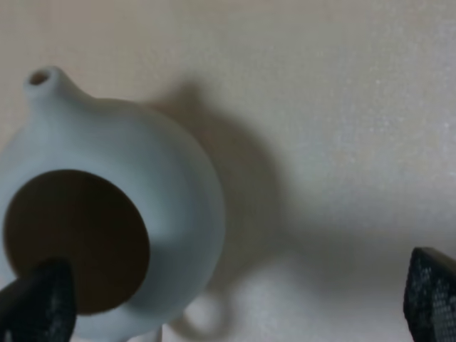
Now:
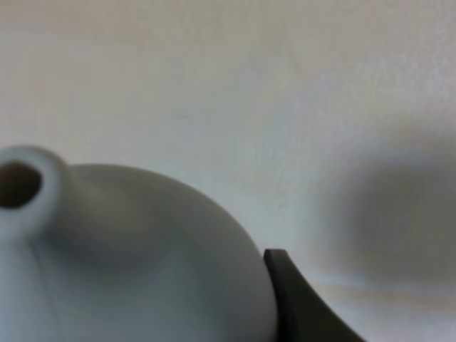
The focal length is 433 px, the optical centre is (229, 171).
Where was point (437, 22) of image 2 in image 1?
[340, 61]
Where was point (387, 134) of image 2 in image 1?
[297, 197]
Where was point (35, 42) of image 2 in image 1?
out of view
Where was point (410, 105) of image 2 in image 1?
[319, 162]
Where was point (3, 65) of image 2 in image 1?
out of view
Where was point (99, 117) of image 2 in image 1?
out of view
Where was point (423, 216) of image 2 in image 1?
[350, 293]
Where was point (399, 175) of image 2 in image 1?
[316, 246]
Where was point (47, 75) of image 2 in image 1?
out of view
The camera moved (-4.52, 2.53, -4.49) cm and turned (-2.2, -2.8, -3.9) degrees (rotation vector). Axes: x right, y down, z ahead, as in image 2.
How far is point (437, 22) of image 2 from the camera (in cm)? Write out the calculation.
Match in image 1: (340, 61)
Lens distortion: small
With the camera's turn undone = (340, 61) rotated by (2.2, 2.8, 3.9) degrees = (372, 50)
Parallax in x = 372 - 437 = -65 px
Pixels from centre = 372 - 229 = 143 px
Depth = (focal length * move right - pixels from centre * move ahead) / parallax = (433 * (-4.52) - 143 * (-4.49)) / (-65) = (-1957.16 - (-642.07)) / (-65) = -1315.09 / (-65) = 20.2 cm
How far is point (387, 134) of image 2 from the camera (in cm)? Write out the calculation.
Match in image 1: (297, 197)
Lens distortion: small
With the camera's turn undone = (297, 197) rotated by (2.2, 2.8, 3.9) degrees = (317, 186)
Parallax in x = 317 - 387 = -70 px
Pixels from centre = 317 - 229 = 88 px
Depth = (focal length * move right - pixels from centre * move ahead) / parallax = (433 * (-4.52) - 88 * (-4.49)) / (-70) = (-1957.16 - (-395.12)) / (-70) = -1562.04 / (-70) = 22.3 cm
